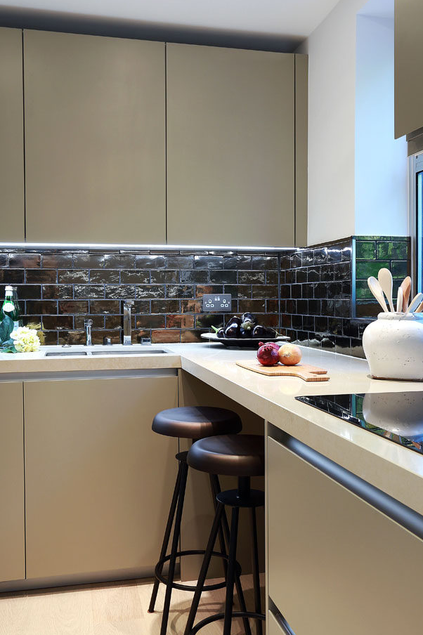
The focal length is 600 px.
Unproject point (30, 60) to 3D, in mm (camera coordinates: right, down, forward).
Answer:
(-797, -1129, 2667)

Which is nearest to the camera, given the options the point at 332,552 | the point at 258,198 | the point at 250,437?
the point at 332,552

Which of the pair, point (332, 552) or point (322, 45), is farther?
point (322, 45)

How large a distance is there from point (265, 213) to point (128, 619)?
1876 mm

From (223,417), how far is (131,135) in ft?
4.81

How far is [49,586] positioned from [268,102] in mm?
2391

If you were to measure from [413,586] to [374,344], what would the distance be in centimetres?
99

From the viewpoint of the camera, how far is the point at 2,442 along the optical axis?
7.74 ft

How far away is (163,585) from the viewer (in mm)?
2491

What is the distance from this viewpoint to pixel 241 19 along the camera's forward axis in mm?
2777

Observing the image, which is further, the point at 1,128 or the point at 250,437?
the point at 1,128

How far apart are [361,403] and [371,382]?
400 mm

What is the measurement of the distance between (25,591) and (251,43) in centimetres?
275

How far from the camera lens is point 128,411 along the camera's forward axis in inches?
97.3

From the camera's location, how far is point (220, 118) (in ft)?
9.43

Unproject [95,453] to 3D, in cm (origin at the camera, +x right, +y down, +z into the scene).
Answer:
(-48, 56, 244)

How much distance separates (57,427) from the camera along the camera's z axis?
2409mm

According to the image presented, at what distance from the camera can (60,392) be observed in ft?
7.91

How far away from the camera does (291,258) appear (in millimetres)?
3179

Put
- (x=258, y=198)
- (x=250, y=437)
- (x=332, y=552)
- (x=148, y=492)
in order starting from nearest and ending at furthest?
(x=332, y=552)
(x=250, y=437)
(x=148, y=492)
(x=258, y=198)

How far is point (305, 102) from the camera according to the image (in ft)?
9.75

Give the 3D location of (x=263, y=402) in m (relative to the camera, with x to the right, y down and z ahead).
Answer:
(0.12, 0.20, 1.36)

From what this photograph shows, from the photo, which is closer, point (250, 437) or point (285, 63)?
point (250, 437)
